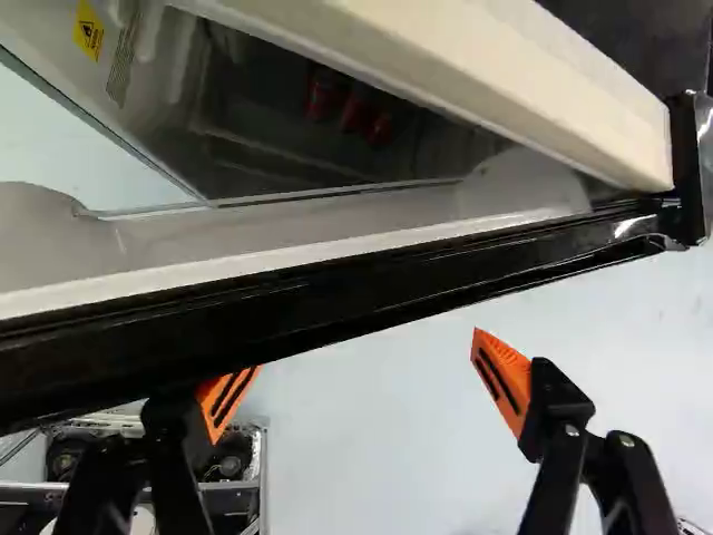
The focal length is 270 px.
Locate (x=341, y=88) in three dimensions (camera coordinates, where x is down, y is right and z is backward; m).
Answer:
(-0.274, -0.038, -0.384)

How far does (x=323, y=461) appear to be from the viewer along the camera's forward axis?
97.4 centimetres

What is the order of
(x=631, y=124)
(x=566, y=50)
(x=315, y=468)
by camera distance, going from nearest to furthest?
1. (x=566, y=50)
2. (x=631, y=124)
3. (x=315, y=468)

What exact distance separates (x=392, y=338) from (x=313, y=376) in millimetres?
323

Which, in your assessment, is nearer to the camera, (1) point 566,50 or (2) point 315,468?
(1) point 566,50

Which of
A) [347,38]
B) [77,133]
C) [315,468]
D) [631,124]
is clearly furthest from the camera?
[315,468]

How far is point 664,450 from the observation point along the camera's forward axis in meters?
1.773

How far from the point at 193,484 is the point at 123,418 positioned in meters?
0.924

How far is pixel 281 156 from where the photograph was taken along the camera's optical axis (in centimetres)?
49.4

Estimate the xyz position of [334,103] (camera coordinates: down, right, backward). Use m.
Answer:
(-0.273, -0.051, -0.415)

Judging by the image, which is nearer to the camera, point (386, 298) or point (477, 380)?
point (386, 298)

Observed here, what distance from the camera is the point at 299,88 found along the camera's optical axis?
447 millimetres

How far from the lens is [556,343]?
1.342 metres

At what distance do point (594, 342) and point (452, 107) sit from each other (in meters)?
1.834

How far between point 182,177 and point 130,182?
0.440 metres

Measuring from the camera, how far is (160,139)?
0.333 meters

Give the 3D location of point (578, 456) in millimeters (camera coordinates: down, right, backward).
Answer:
(65, 77, -94)

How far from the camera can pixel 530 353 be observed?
4.143ft

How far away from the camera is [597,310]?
56.23 inches

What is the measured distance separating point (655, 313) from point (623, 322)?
0.359 meters

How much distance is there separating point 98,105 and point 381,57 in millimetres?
252

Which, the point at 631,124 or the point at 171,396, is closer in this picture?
the point at 171,396

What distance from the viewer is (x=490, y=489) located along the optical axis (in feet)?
4.186
